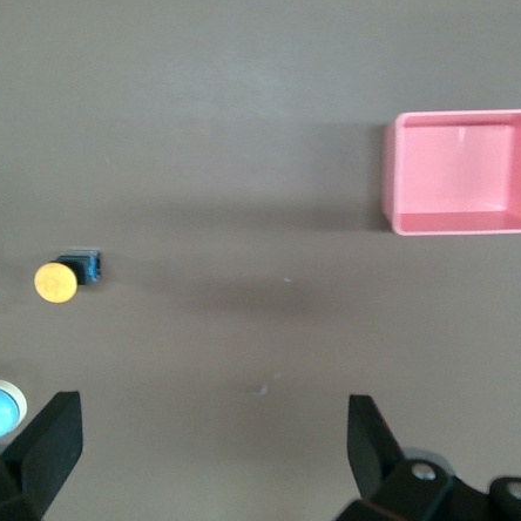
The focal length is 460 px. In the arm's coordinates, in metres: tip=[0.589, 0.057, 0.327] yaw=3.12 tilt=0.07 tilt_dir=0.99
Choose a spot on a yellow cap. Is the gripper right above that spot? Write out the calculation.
Yellow cap: pixel (54, 277)
Going straight down, the gripper lands at: (247, 242)
Gap right in the picture ≈ -0.179 m
Gap up in the picture ≈ -0.018 m
Picture right, in the arm's axes = (cos(yaw), sin(yaw)) = (cos(3.12), sin(3.12)) = (-1.000, 0.022)
Picture up, in the arm's axes = (-sin(yaw), cos(yaw)) = (-0.022, -1.000)
Move = gap right × picture right + gap up × picture up = -0.179 × (-1.000, 0.022) + (-0.018) × (-0.022, -1.000) = (0.179, 0.014) m
Target = tip + move = (0.589, 0.057) + (0.179, 0.014) = (0.768, 0.071) m
Length of the move = √(0.179² + 0.014²) = 0.180 m
Lined up (within 0.02 m)? 0.180 ≥ 0.02, so no
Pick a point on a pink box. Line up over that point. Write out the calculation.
Pink box: pixel (466, 171)
Going straight down, the gripper lands at: (247, 242)
Gap right in the picture ≈ 0.228 m
Gap up in the picture ≈ 0.074 m
Picture right, in the arm's axes = (cos(yaw), sin(yaw)) = (cos(3.12), sin(3.12)) = (-1.000, 0.022)
Picture up, in the arm's axes = (-sin(yaw), cos(yaw)) = (-0.022, -1.000)
Move = gap right × picture right + gap up × picture up = 0.228 × (-1.000, 0.022) + 0.074 × (-0.022, -1.000) = (-0.230, -0.069) m
Target = tip + move = (0.589, 0.057) + (-0.230, -0.069) = (0.359, -0.012) m
Length of the move = √((-0.230)² + (-0.069)²) = 0.240 m
Lined up before moving (within 0.02 m)? 0.240 ≥ 0.02, so no
